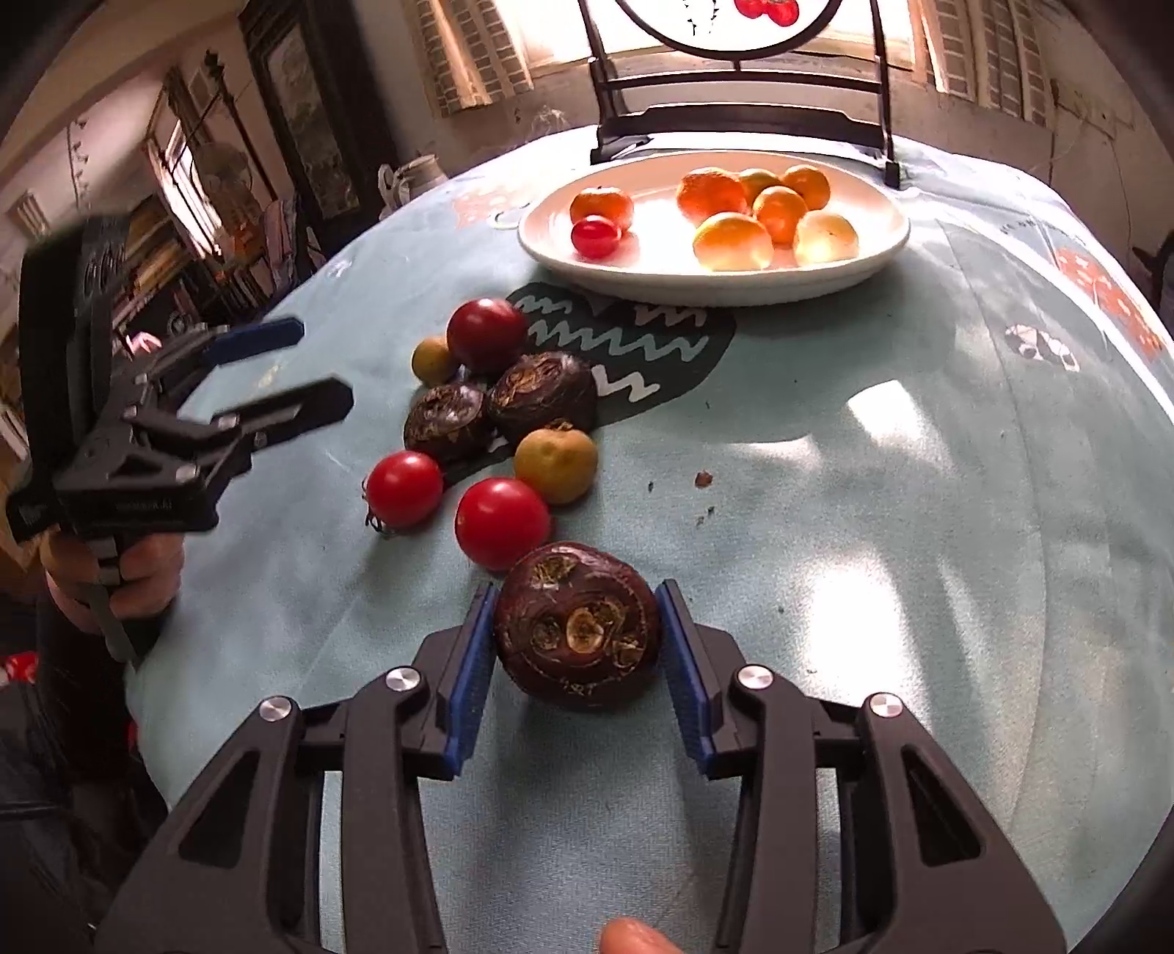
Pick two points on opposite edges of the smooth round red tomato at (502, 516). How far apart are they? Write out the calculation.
True size ~ 2.9 cm
Edge pixels: (461, 547), (536, 493)
Size in the image = sqrt((536 - 461)**2 + (547 - 493)**2) = 92 px
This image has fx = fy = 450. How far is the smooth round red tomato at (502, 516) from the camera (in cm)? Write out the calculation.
Depth = focal length * true size / size in the image = 450 * 2.9 / 92 = 14.2 cm
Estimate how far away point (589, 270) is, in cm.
19.5
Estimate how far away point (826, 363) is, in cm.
16.9
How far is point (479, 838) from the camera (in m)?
0.09
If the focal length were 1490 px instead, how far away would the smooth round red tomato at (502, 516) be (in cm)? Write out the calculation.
Depth = focal length * true size / size in the image = 1490 * 2.9 / 92 = 47.0 cm
